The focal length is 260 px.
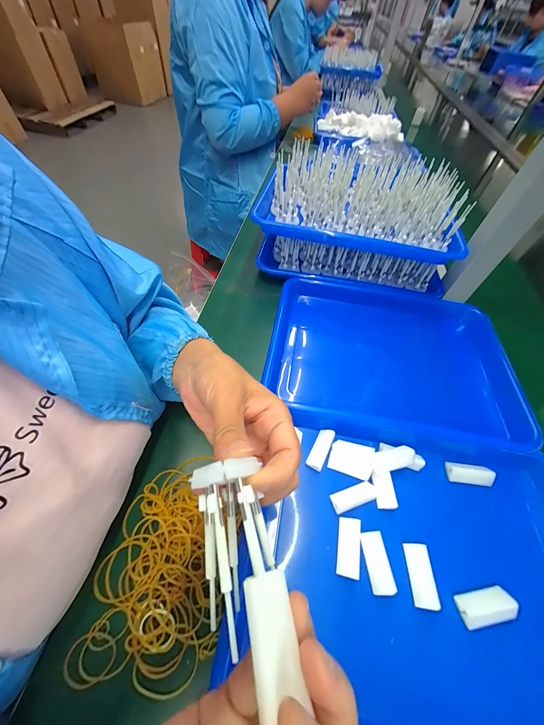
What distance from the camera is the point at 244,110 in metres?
0.843

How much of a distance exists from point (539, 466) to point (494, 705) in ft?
0.699

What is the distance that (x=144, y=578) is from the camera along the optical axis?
0.225m

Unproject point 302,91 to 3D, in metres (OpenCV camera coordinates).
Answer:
(0.111, -0.983, 0.938)

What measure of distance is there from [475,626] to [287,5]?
268.4 cm

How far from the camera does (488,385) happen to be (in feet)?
1.192

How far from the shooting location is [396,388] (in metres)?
0.442

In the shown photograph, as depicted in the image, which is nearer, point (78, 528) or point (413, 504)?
point (78, 528)

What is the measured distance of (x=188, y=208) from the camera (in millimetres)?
1193

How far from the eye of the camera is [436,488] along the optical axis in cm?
28.8

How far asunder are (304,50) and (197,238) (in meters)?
1.580

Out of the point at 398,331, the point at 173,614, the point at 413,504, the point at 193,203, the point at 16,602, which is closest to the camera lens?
the point at 16,602

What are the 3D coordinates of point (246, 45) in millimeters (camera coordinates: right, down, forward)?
(-76, -947, 774)

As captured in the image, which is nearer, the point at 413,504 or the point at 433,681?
the point at 433,681

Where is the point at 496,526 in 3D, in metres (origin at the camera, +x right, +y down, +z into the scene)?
(0.232, 0.170, 0.267)

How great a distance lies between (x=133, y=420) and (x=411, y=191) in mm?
557

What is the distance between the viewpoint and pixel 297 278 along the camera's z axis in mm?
442

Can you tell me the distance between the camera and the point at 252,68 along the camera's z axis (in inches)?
33.51

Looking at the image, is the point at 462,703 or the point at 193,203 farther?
the point at 193,203

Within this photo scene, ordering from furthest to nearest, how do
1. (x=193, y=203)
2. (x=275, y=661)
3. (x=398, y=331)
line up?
(x=193, y=203) → (x=398, y=331) → (x=275, y=661)

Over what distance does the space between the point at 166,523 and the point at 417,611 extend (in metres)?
0.233

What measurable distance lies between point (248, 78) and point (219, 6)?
0.518 ft

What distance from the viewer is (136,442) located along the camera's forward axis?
0.225 metres
